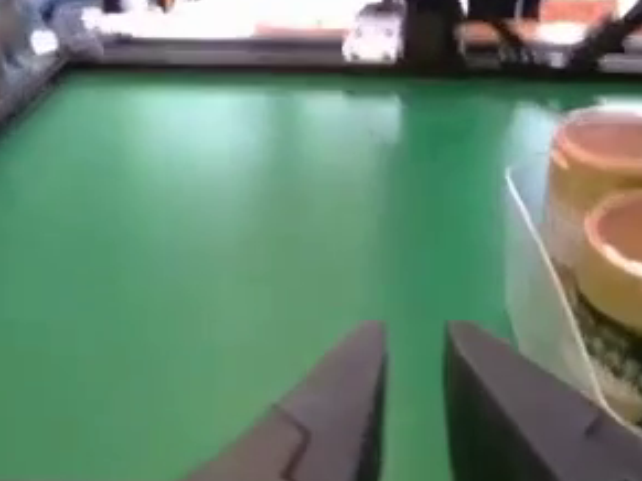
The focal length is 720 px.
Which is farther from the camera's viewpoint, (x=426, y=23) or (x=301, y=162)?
(x=426, y=23)

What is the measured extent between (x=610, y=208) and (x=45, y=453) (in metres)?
0.266

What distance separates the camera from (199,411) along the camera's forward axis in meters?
0.346

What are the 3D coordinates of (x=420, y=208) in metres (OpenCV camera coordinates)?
(0.068, -0.022, 0.484)

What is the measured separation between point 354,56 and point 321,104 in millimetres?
79

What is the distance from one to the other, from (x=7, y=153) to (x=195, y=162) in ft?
0.500

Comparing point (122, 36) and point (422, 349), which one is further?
point (122, 36)

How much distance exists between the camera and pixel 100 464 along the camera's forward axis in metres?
0.323

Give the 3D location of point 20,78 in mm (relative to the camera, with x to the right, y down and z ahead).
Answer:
(-272, -148, 656)

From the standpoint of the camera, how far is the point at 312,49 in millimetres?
699

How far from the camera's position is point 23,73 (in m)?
0.667

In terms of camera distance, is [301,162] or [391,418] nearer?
[391,418]

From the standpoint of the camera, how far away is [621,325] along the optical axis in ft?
0.825

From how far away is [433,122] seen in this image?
58.8 cm

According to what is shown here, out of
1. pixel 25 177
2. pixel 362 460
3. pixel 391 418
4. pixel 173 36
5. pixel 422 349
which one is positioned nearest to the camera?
pixel 362 460

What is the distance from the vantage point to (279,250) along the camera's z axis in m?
0.452

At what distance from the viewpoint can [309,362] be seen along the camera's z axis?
0.369 m

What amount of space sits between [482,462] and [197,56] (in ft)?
2.181

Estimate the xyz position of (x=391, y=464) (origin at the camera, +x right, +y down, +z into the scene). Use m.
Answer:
(0.031, 0.099, 0.315)

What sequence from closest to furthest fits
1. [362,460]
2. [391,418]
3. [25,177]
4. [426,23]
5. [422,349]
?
[362,460], [391,418], [422,349], [25,177], [426,23]

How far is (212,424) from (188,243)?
153 mm

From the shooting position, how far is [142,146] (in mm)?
573

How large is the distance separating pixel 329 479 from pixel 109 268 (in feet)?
1.326
